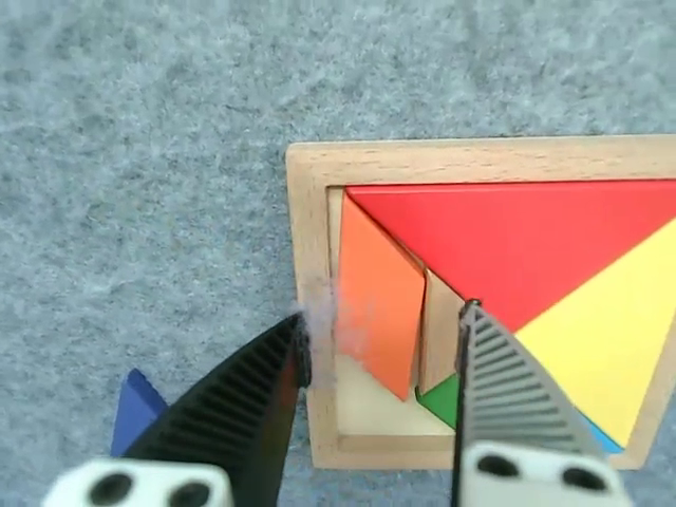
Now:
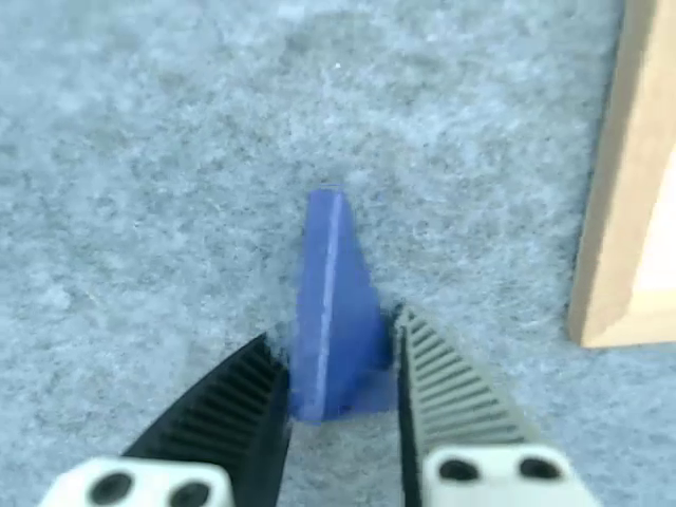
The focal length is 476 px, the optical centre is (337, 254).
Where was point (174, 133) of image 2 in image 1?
[50, 324]
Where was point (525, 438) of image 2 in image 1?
on the gripper
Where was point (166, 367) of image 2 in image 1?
[47, 453]
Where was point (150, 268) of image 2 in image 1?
[36, 394]
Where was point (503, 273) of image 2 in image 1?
hidden
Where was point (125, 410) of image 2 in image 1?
[21, 477]
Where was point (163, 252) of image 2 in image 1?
[43, 386]
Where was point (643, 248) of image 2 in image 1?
[336, 415]
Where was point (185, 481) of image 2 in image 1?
on the gripper
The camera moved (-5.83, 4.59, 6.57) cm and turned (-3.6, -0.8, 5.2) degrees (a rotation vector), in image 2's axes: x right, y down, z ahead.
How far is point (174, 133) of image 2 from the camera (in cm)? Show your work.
In image 1: (50, 324)
Lens distortion: small
Without the rotation = (50, 324) rotated by (3.6, 0.8, -5.2) degrees = (67, 318)
Parallax in y = 318 - 133 = 185 px
Pixels from centre = 318 - 254 = 64 px
Depth = (focal length * move down - pixels from centre * move ahead) / parallax = (476 * 4.59 - 64 * 6.57) / 185 = (2184.84 - 420.48) / 185 = 1764.36 / 185 = 9.5 cm
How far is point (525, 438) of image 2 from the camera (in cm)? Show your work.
In image 1: it moves with the camera, so can't triangulate
Depth ≈ 8.1 cm
